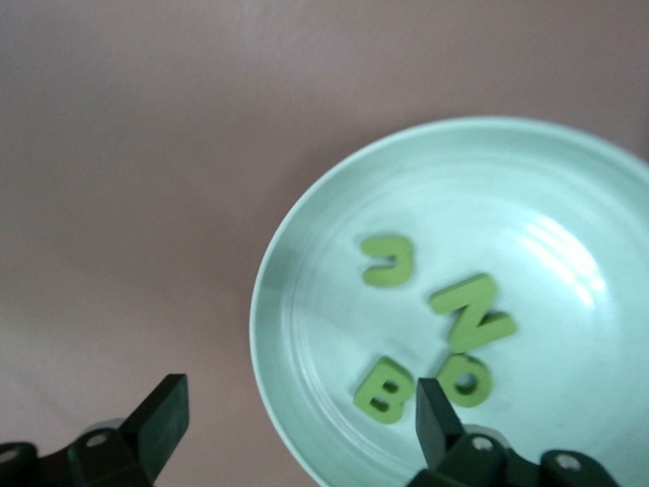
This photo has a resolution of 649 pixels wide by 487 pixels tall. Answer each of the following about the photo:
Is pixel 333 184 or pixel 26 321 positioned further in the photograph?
pixel 26 321

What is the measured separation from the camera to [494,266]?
176 millimetres

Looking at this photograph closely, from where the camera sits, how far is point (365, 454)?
203 millimetres

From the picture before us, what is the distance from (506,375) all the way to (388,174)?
10.8 centimetres

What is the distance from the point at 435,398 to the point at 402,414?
0.217ft

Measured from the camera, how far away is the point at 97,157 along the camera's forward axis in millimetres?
226

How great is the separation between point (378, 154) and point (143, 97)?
0.138m

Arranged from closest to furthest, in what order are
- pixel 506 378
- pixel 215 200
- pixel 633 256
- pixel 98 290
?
pixel 633 256
pixel 506 378
pixel 215 200
pixel 98 290

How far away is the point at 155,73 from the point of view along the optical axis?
209 millimetres

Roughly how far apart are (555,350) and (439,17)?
15.7cm

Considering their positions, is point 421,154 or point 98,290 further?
point 98,290

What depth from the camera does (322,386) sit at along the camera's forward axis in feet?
0.671

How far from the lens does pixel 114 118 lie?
0.720 ft

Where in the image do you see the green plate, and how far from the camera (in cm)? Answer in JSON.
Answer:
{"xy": [305, 305], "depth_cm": 19.8}

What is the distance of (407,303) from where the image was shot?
0.619 feet

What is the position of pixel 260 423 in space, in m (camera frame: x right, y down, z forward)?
(-0.040, 0.103, 0.229)

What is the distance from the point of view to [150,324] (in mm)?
236

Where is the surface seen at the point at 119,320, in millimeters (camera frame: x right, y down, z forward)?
(-129, 45, 241)
